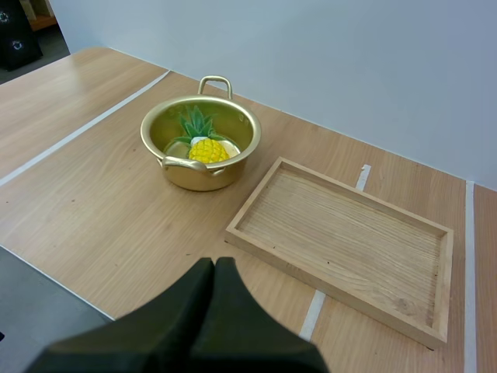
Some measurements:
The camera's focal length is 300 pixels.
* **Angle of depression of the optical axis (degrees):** 48
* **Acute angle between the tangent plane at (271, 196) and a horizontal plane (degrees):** 1
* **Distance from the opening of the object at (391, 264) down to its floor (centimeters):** 1.6
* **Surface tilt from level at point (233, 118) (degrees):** 78
